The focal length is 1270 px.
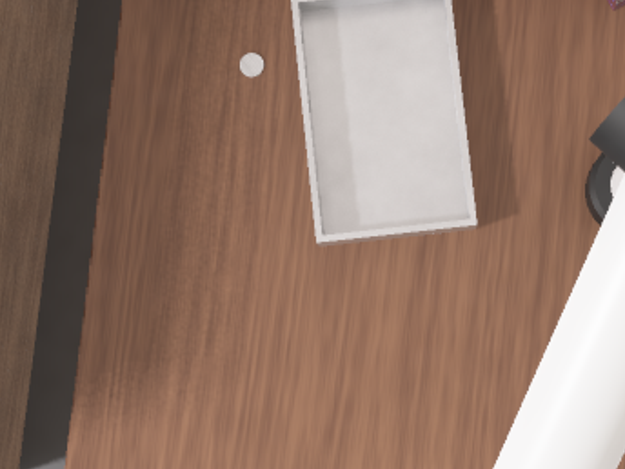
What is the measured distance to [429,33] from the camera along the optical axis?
1004 millimetres

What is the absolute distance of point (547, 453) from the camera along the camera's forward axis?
46.7 cm

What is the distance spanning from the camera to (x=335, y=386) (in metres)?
0.98

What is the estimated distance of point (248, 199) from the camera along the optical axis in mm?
1005

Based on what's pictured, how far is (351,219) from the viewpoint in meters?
0.99

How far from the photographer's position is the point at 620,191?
1.462 ft

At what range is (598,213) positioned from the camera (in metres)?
0.95

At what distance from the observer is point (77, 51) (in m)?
1.91
